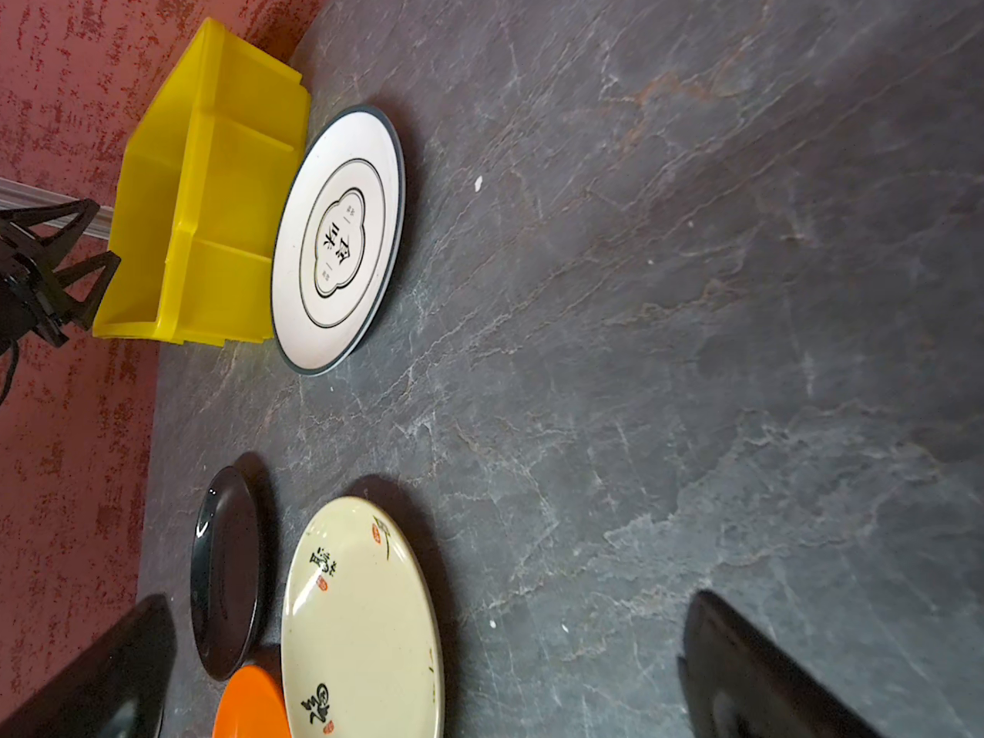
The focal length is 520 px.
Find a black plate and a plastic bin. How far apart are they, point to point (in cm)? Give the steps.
Black plate: at (226, 584), depth ≈ 44.1 cm
Plastic bin: at (216, 146), depth ≈ 41.1 cm
Offset across the image ≈ 33.7 cm
Depth offset = 44.1 - 41.1 = 3.0 cm
Straight-line distance = √(offset across the image² + depth offset²) = √(33.7² + 3.0²) = 33.8 cm
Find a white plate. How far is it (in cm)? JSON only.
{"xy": [344, 204], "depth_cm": 38.3}
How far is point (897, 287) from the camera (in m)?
0.142
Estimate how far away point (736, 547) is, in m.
0.161
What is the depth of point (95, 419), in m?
0.753
